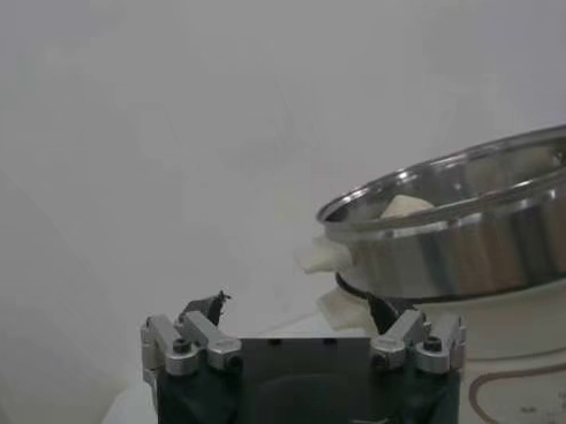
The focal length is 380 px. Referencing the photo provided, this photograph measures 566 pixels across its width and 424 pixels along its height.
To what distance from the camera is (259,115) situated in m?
0.63

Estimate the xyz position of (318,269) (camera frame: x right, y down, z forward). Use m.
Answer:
(0.031, 0.051, 0.338)

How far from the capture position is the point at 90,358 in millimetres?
631

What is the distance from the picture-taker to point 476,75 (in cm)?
68.3

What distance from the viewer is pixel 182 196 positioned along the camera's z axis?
0.62 m

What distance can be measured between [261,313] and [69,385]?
1.134ft

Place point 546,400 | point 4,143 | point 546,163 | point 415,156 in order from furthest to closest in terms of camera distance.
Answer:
point 415,156, point 4,143, point 546,163, point 546,400

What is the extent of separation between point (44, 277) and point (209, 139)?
34.8 centimetres

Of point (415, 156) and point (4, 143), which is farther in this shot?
point (415, 156)

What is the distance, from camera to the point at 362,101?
2.145ft

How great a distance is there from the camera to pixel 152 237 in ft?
2.04

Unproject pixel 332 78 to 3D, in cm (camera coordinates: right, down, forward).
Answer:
(8.3, -22.4, 64.0)

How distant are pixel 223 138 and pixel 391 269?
1.325ft

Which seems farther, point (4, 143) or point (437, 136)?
point (437, 136)

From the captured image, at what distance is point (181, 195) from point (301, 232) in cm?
21.2

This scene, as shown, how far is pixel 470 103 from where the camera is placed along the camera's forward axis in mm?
689

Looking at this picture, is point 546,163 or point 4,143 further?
point 4,143

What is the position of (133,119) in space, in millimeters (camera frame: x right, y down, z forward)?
(-238, -147, 595)

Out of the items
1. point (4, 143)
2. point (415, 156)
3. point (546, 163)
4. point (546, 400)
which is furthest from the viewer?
point (415, 156)

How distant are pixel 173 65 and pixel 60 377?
1.808 feet

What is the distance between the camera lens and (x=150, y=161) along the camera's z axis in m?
0.61

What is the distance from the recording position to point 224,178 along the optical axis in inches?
24.77

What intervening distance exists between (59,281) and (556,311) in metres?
0.65
